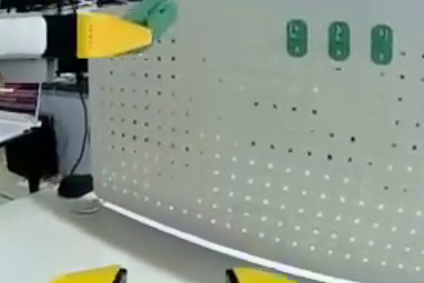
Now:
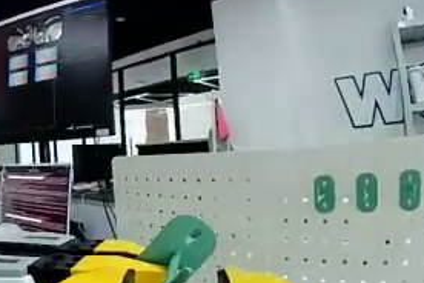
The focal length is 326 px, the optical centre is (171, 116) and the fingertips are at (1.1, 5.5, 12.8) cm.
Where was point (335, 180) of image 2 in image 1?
[308, 25]
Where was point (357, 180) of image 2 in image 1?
[329, 27]
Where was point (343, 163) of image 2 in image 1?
[316, 11]
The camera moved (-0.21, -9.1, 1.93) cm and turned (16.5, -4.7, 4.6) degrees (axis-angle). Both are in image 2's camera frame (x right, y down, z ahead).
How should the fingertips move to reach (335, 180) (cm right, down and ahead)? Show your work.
Match in image 1: (308, 25)
Lens distortion: too large to triangulate
Depth ≈ 33.0 cm
Right of the camera ≈ 18.5 cm
Down from the camera ≈ 7.2 cm
Offset = (right, down, depth) − fingertips = (18.5, 7.2, 33.0) − (1.1, 5.5, 12.8) = (17.4, 1.7, 20.2) cm
Would closing now pinch that exact spot? no
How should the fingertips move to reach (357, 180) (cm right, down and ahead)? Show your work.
Match in image 1: (329, 27)
Lens distortion: too large to triangulate
Depth ≈ 31.3 cm
Right of the camera ≈ 20.5 cm
Down from the camera ≈ 7.1 cm
Offset = (right, down, depth) − fingertips = (20.5, 7.1, 31.3) − (1.1, 5.5, 12.8) = (19.4, 1.6, 18.5) cm
Would closing now pinch that exact spot? no
